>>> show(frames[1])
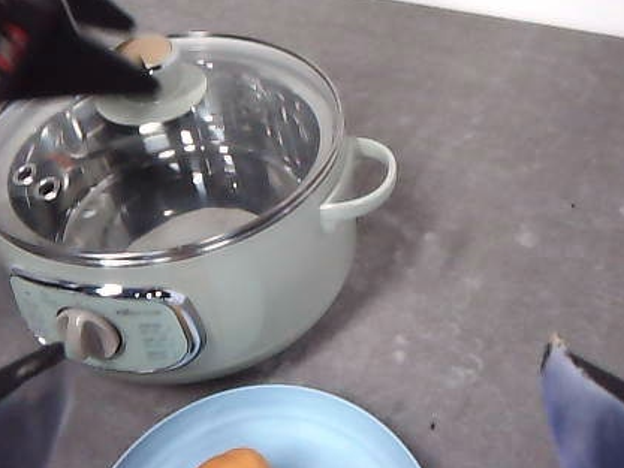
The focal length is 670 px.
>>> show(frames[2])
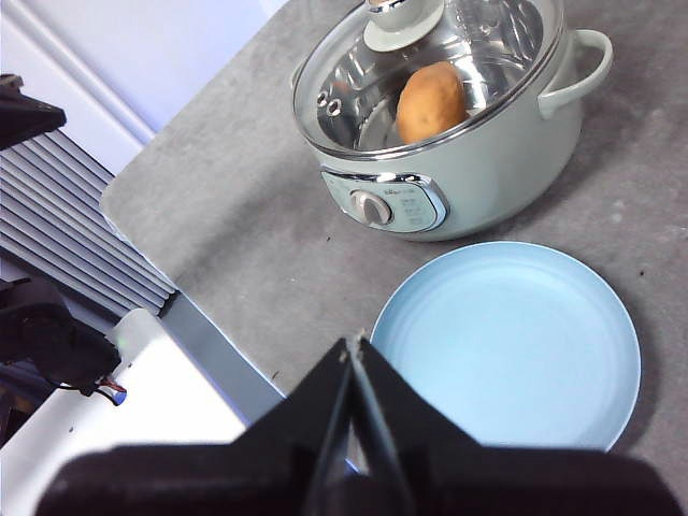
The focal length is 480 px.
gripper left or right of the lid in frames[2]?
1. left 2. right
1.
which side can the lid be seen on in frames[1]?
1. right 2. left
2.
